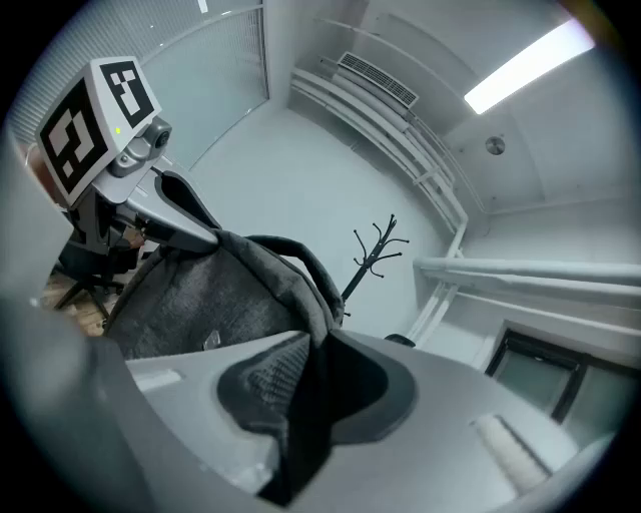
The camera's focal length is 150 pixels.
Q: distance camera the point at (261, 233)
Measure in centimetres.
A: It's roughly 156.3 centimetres from the lens.
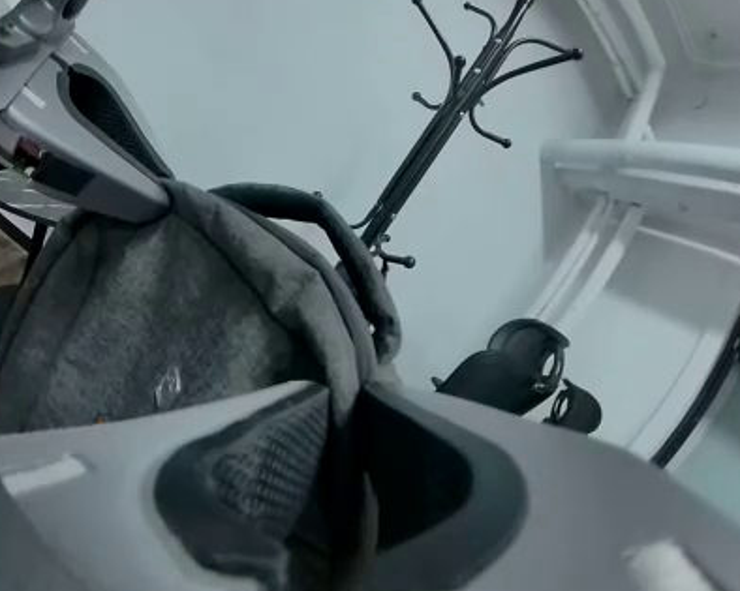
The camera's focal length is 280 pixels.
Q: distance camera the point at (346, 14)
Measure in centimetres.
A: It's roughly 83.0 centimetres from the lens.
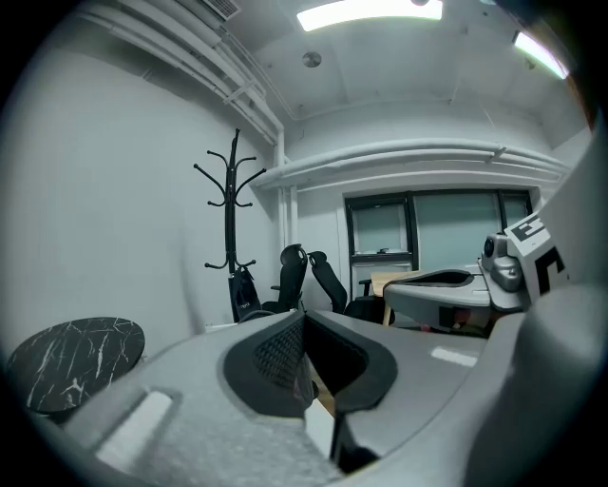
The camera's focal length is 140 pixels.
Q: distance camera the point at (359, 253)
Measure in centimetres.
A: It's roughly 207.6 centimetres from the lens.
